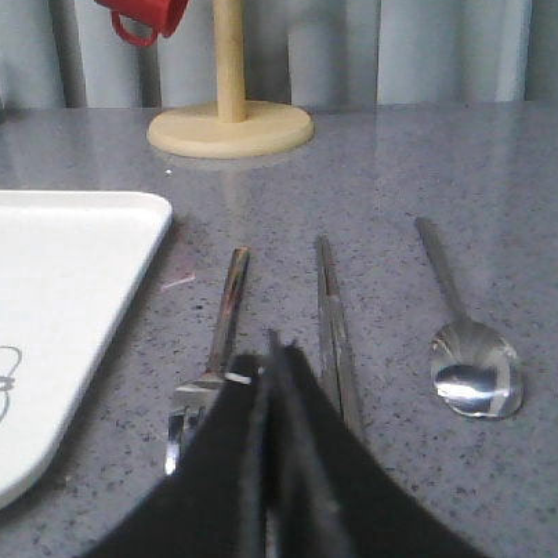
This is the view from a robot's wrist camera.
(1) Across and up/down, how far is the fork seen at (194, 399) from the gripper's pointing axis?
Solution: Left 2.9 cm, then down 8.8 cm
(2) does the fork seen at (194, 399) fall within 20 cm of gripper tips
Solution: Yes
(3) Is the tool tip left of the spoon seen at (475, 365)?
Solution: Yes
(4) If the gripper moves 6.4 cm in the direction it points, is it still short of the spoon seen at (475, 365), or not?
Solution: Yes
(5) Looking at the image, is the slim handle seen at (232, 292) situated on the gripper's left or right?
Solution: Left
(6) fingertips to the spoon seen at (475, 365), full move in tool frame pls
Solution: Right 8.7 cm, then down 8.7 cm, then forward 14.8 cm
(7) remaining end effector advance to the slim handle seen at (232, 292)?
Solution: Around 21.5 cm
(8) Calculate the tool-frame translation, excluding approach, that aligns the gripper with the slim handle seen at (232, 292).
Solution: Left 1.8 cm, then down 8.7 cm
